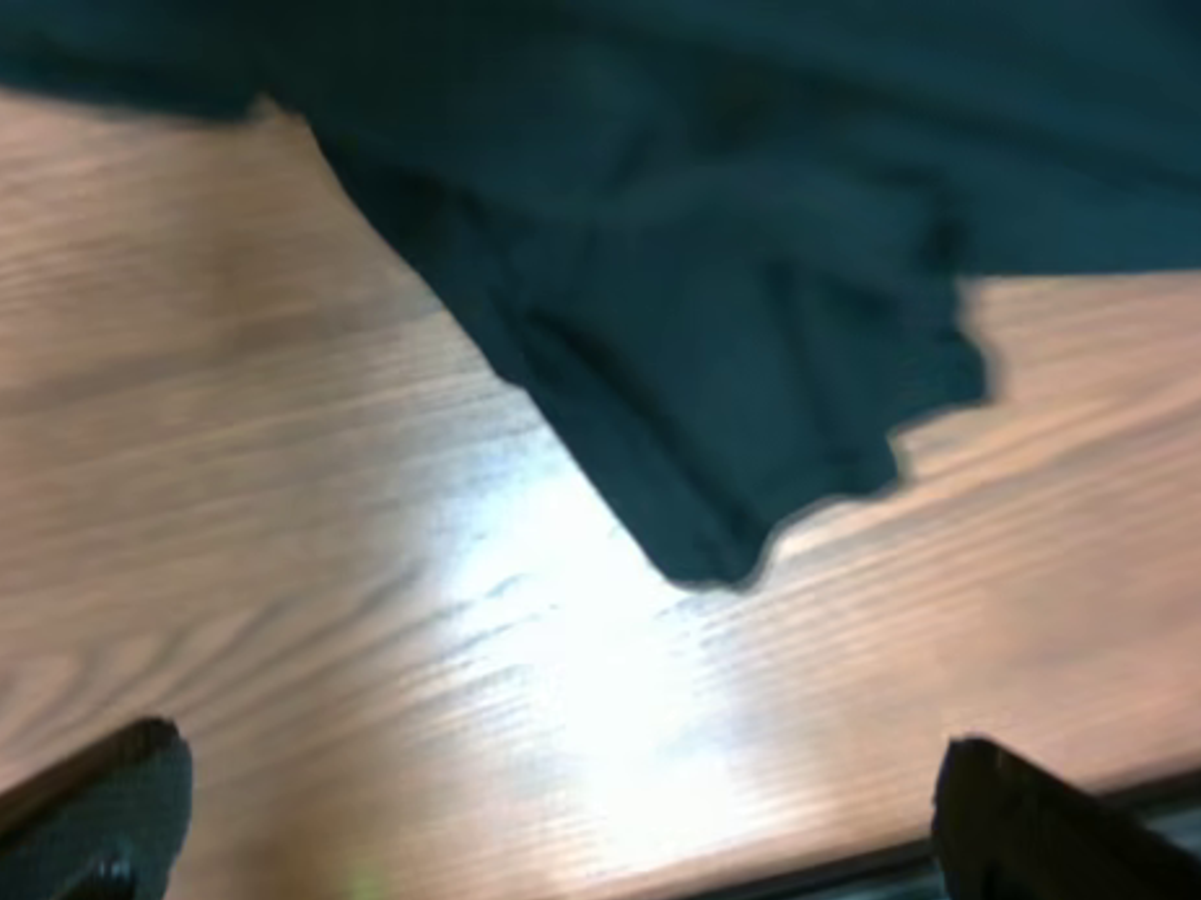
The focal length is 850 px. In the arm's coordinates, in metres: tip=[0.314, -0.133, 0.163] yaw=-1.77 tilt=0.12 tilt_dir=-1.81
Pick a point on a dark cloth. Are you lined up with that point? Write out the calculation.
Dark cloth: at (696, 190)
Going straight down, the gripper lands at: (495, 326)
Gap right in the picture ≈ 0.056 m
Gap up in the picture ≈ 0.039 m
Picture right, in the arm's axes = (cos(yaw), sin(yaw)) = (cos(-1.77), sin(-1.77)) = (-0.198, -0.980)
Picture up, in the arm's axes = (-sin(yaw), cos(yaw)) = (0.980, -0.198)
Move = gap right · picture right + gap up · picture up = 0.056 · (-0.198, -0.980) + 0.039 · (0.980, -0.198) = (0.027, -0.063) m
Target = tip + move = (0.314, -0.133) + (0.027, -0.063) = (0.341, -0.196) m
Length of the move = √(0.027² + (-0.063)²) = 0.069 m
Lined up (within 0.02 m)? 0.069 ≥ 0.02, so no
